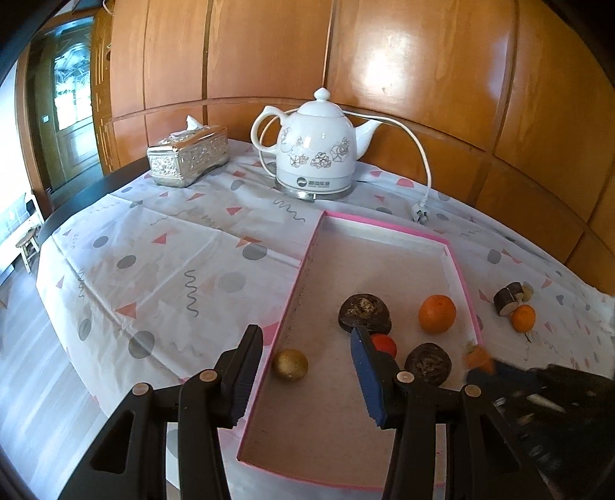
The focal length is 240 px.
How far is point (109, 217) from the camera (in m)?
0.332
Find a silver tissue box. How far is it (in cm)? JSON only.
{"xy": [188, 156], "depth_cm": 39.7}
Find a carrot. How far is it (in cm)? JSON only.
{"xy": [479, 360], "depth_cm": 13.2}
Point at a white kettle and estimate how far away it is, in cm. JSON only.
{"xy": [317, 156], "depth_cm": 34.7}
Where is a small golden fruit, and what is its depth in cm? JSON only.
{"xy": [290, 364], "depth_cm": 15.6}
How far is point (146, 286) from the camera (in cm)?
22.8
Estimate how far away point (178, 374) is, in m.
0.162
